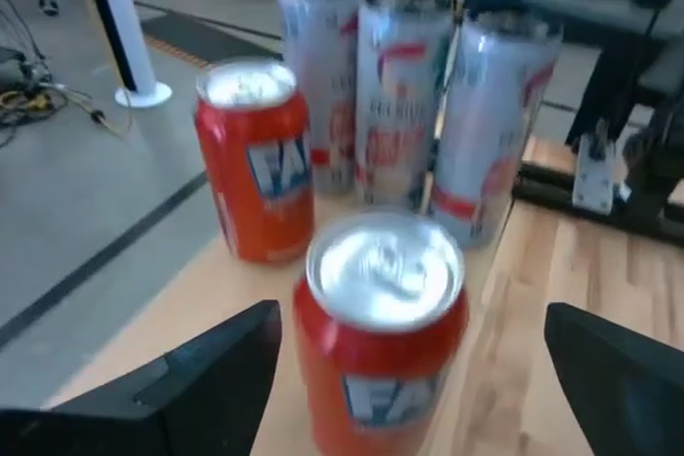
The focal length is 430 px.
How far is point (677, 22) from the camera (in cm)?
72.5
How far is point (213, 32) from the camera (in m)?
3.059
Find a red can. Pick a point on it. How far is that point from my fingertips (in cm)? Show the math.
Where the fingertips would meet: at (415, 320), depth: about 11.0 cm
Red can: at (251, 119), depth: about 22.4 cm
Ahead = object depth - fingertip depth = 22.4 - 11.0 = 11.4 cm
Right of the fingertips: about -7.4 cm
Down from the fingertips: about -8.4 cm
Distance = sqrt(ahead^2 + right^2 + down^2) = sqrt(11.4^2 + (-7.4)^2 + (-8.4)^2) = 16.0 cm
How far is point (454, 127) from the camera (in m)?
0.268
